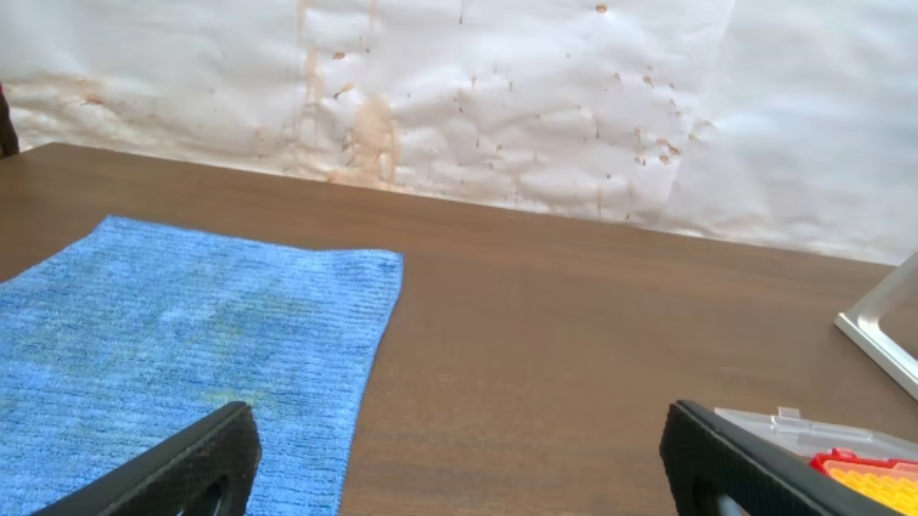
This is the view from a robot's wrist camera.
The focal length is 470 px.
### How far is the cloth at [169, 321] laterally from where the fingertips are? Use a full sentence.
Taken left-right from the claw, the cloth is located 21.8 cm to the left.

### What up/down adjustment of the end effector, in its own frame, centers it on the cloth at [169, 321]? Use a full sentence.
The TCP, moving up or down in the gripper's own frame to center on the cloth at [169, 321], needs to go 11.8 cm down.

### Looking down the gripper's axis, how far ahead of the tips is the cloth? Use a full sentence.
To be level with the cloth, the gripper must still advance 19.8 cm.

